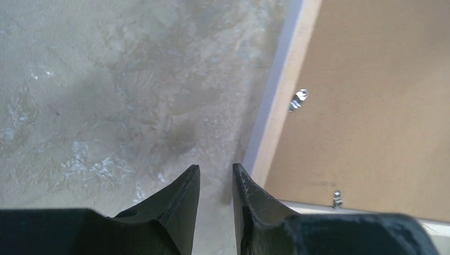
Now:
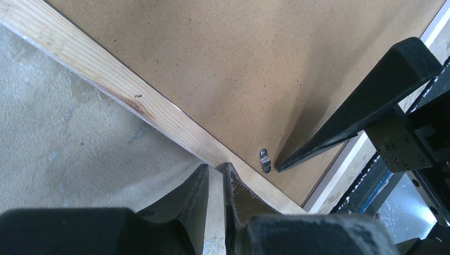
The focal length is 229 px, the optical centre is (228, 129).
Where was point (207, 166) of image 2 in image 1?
on the gripper
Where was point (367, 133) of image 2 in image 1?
out of view
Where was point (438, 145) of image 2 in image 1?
out of view
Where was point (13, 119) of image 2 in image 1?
[211, 232]
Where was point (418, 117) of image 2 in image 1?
moved
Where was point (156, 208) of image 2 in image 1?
on the gripper
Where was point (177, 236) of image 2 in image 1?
on the gripper
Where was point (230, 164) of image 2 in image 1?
on the gripper
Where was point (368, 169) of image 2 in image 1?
out of view
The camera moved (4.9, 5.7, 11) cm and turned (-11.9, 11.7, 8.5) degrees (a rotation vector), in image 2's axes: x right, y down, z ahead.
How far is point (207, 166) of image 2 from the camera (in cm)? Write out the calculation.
Match in image 1: it moves with the camera, so can't triangulate
Depth ≈ 14.0 cm
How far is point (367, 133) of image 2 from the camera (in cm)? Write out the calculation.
Match in image 1: out of view, so can't triangulate
Depth ≈ 17.9 cm
